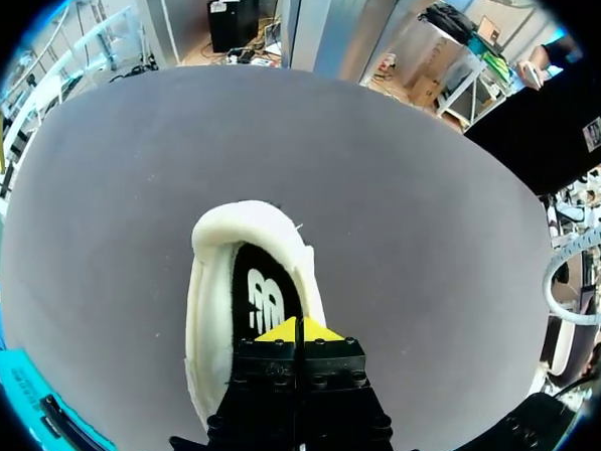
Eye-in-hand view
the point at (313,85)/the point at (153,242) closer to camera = point at (153,242)
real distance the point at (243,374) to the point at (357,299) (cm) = 15.4
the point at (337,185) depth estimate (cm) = 22.1
